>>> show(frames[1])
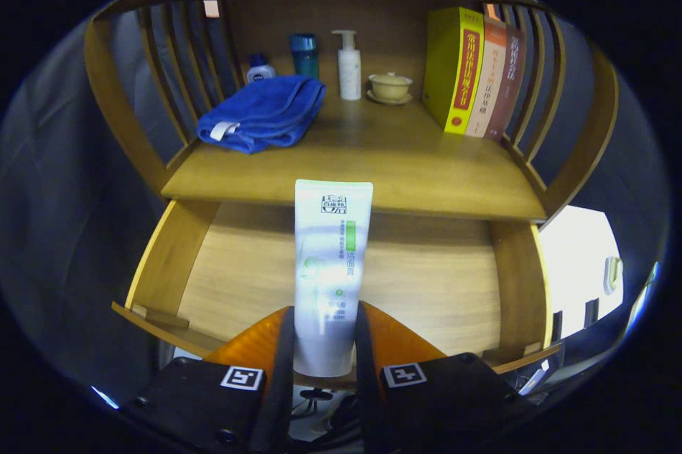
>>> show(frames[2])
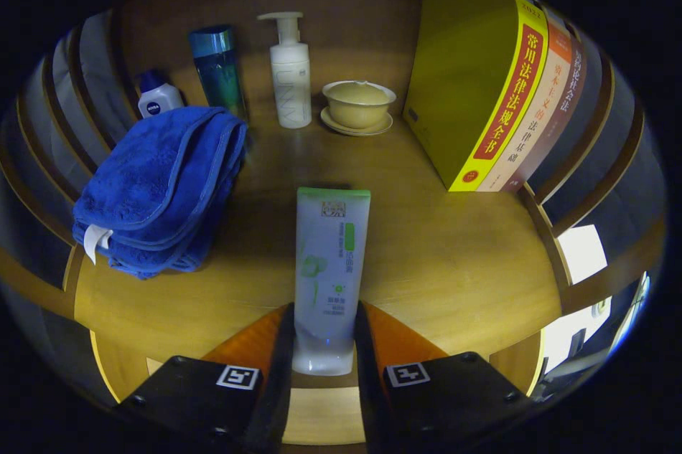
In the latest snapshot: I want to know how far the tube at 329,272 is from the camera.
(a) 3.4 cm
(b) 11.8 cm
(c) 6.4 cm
b
